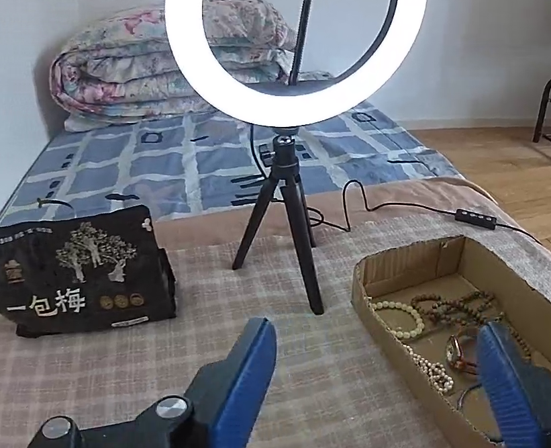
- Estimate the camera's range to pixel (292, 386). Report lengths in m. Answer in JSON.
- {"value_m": 0.392}
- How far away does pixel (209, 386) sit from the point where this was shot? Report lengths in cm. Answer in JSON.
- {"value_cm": 9.2}
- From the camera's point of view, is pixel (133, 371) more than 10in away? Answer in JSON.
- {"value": true}
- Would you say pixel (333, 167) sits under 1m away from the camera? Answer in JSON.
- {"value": true}
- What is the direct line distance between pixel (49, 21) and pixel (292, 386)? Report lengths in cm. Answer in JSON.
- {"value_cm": 126.8}
